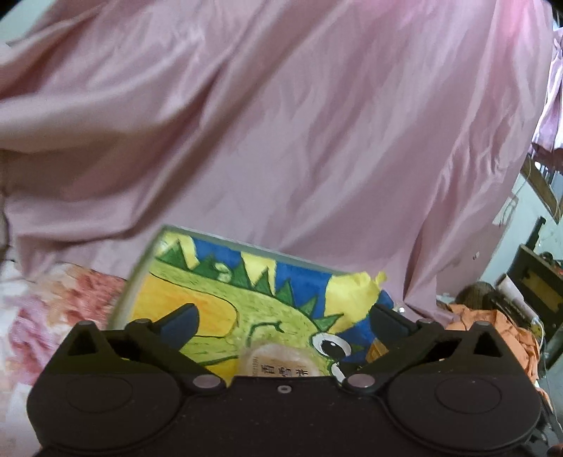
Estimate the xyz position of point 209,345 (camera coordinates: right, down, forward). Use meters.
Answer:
(-0.071, 0.098, 0.232)

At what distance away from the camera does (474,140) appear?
48.1 centimetres

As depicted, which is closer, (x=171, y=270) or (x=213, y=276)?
(x=171, y=270)

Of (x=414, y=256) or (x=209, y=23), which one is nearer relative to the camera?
(x=209, y=23)

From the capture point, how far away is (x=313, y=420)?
4.7 centimetres

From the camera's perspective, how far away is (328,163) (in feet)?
1.329

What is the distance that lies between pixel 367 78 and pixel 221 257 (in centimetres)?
37.0

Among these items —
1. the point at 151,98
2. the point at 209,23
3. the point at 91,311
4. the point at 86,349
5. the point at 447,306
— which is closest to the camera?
the point at 86,349

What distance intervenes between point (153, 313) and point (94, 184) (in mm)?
177

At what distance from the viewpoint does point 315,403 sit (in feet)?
0.173

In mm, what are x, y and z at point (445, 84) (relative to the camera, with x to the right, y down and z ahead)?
(280, -276, 331)

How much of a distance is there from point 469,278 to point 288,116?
2.705 feet

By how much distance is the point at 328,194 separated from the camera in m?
0.419

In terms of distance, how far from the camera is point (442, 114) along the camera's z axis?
0.371 metres

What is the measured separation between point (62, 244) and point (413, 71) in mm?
580

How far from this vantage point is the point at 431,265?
558 mm

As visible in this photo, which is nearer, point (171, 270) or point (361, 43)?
point (171, 270)

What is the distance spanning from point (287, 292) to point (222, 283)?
9.3 cm

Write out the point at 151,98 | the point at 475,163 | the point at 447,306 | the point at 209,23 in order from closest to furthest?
1. the point at 151,98
2. the point at 209,23
3. the point at 475,163
4. the point at 447,306

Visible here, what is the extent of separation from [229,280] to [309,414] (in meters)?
0.299

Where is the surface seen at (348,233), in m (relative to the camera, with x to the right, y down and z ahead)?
(0.119, -0.018, 0.480)

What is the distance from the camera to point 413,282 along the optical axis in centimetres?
58.3

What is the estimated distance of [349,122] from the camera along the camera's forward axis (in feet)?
1.253
